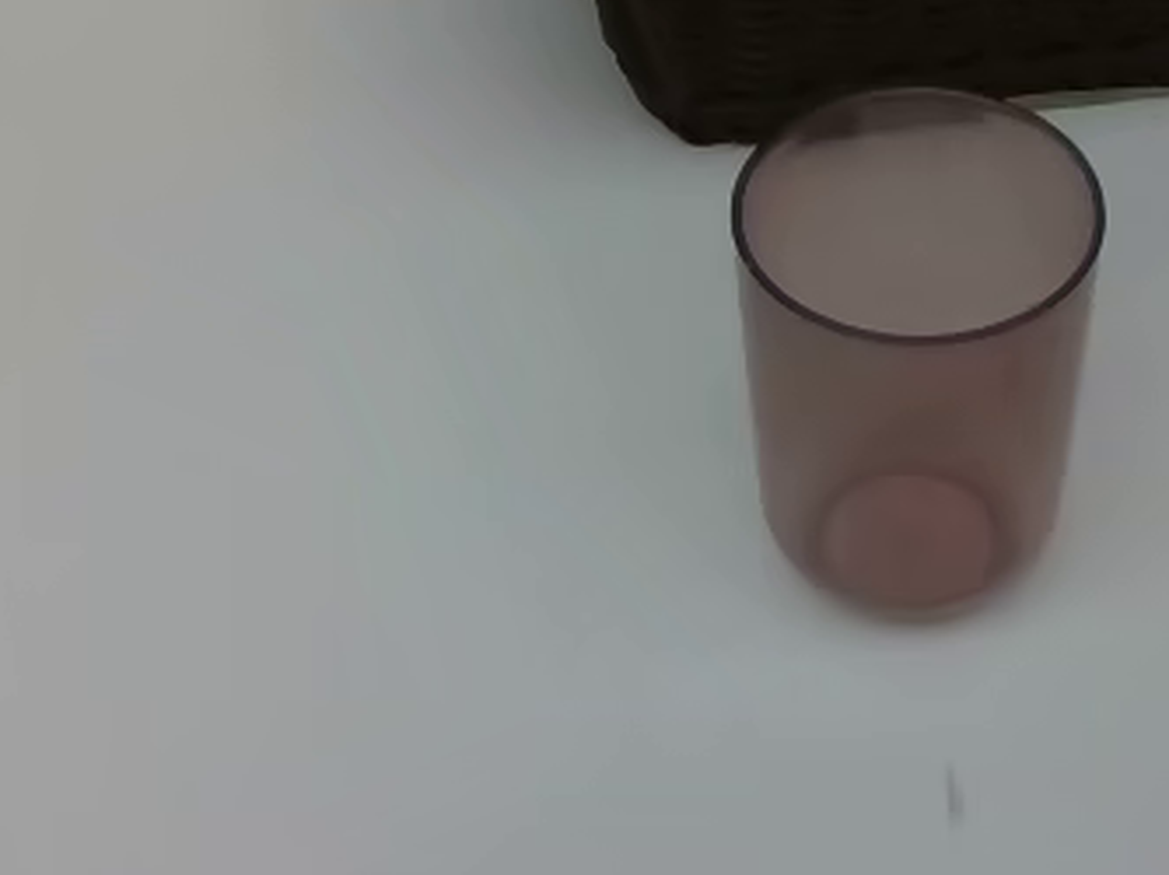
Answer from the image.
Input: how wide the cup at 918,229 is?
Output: ~64 mm.
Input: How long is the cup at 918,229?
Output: ~109 mm.
